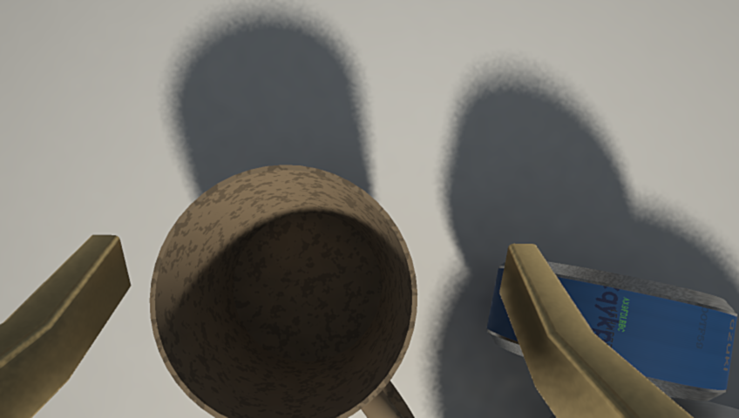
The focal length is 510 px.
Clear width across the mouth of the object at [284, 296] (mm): 86 millimeters
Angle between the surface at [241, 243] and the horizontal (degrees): 82°
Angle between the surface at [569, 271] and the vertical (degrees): 32°
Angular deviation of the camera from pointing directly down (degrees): 6°
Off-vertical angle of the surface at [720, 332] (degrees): 61°
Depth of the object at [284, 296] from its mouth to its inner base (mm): 71 millimeters
